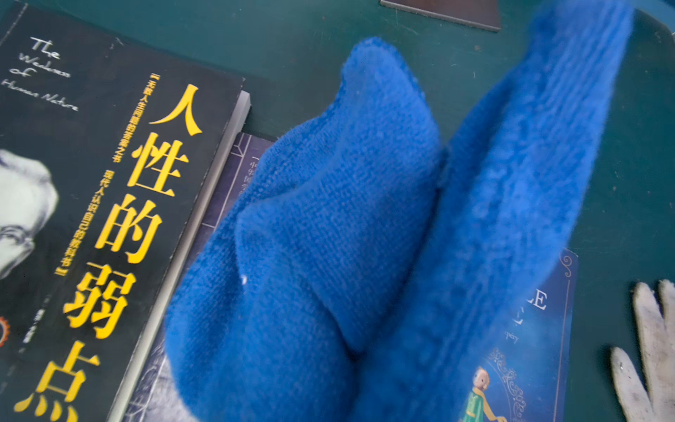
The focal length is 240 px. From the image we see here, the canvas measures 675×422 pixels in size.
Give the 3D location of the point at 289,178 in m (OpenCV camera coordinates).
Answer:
(-0.015, -0.008, 0.077)

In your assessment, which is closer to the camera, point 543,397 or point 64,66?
point 64,66

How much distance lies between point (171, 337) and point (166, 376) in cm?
8.2

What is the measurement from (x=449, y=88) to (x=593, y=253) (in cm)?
22.9

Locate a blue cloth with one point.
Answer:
[329,238]

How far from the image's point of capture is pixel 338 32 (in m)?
0.22

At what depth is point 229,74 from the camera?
0.520 ft

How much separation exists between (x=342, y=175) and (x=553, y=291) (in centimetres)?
27.2

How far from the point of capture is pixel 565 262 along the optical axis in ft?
0.76

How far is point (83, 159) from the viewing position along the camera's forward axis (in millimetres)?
138

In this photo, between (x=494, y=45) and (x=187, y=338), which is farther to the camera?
(x=494, y=45)

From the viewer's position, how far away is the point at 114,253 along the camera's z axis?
13.1cm

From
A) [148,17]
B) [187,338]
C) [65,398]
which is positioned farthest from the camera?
[148,17]

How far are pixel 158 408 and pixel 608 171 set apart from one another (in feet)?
1.55

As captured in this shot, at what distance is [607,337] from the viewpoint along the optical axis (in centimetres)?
24.1

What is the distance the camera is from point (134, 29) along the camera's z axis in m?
0.18

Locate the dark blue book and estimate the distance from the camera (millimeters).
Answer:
[529,328], 213 millimeters

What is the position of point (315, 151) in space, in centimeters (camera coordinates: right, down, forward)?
(-0.7, -1.6, 7.6)

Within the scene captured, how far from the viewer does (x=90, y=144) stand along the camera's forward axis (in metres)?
0.14
